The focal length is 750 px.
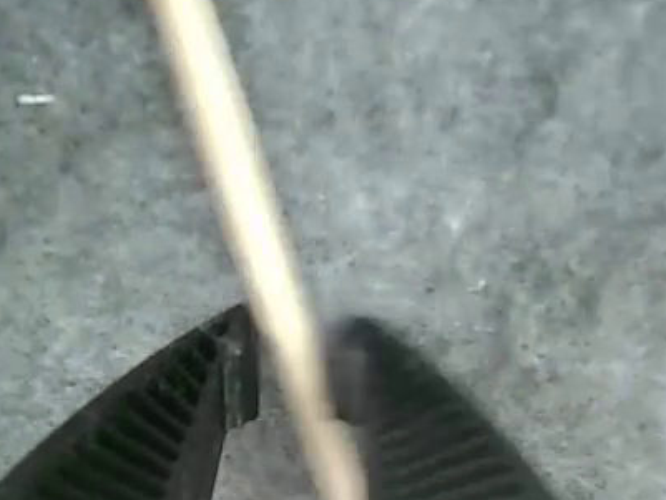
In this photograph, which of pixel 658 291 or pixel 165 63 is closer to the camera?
pixel 165 63

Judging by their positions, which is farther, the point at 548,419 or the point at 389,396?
the point at 548,419

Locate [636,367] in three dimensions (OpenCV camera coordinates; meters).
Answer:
(0.054, 0.021, 0.138)

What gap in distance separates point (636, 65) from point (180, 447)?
0.086 metres

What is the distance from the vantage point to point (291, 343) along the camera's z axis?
0.421ft

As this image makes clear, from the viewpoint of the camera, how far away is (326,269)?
0.127 meters

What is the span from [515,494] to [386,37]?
0.213 feet

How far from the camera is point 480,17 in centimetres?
11.1

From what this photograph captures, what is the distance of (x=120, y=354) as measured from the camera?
13.1cm

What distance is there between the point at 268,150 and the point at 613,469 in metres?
0.089

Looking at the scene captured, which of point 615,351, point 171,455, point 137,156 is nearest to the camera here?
point 171,455

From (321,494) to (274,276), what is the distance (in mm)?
46

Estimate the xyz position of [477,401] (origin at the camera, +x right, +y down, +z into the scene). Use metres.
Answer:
(0.026, 0.027, 0.139)

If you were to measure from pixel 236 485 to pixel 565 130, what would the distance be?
87mm

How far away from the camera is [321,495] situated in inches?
5.70

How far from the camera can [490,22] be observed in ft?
0.367

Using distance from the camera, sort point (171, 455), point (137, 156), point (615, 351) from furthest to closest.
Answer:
1. point (615, 351)
2. point (137, 156)
3. point (171, 455)

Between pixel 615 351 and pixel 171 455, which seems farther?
pixel 615 351

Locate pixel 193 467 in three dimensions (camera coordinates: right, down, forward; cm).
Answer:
(-1.8, 2.8, 9.9)

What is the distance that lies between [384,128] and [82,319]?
0.198ft

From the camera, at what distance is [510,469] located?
3.76 inches

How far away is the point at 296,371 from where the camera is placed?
12.8 centimetres

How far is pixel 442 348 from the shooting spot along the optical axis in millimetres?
135
